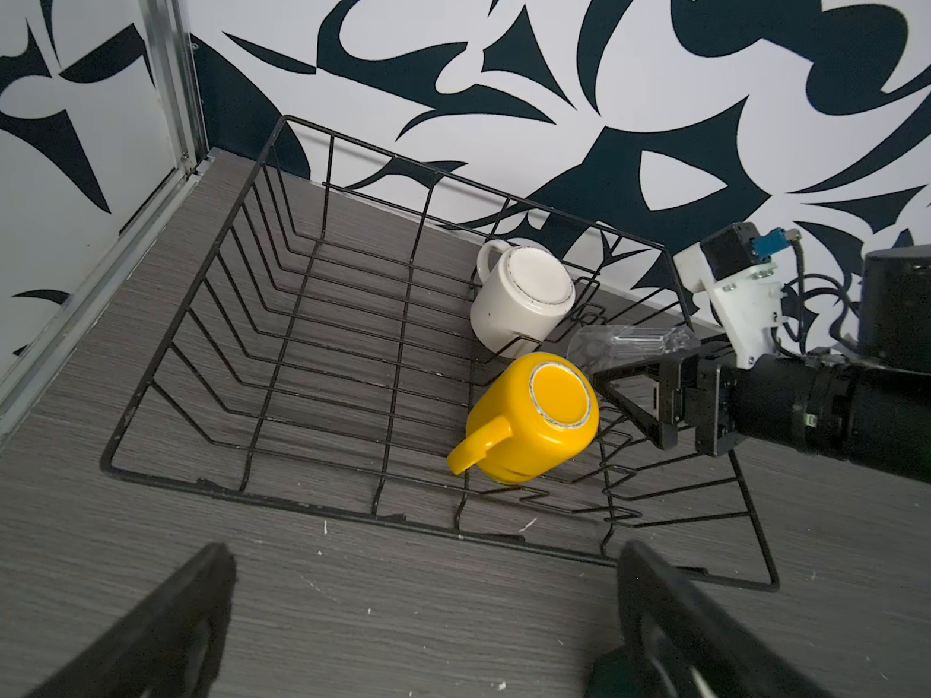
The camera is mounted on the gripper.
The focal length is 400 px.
What is the direct line distance between the yellow mug at (x=539, y=418) and the white mug at (x=521, y=307)? Answer in centimetres. Answer: 11.8 cm
What's the span of the yellow mug at (x=539, y=418) along its longest direction? Answer in centimetres. Answer: 11.0 cm
Please tell me the depth of the white mug at (x=521, y=307) as seen from the camera. Answer in centimetres. Answer: 36.9 cm
Estimate depth: the yellow mug at (x=539, y=418). Answer in centimetres. Answer: 28.3 cm
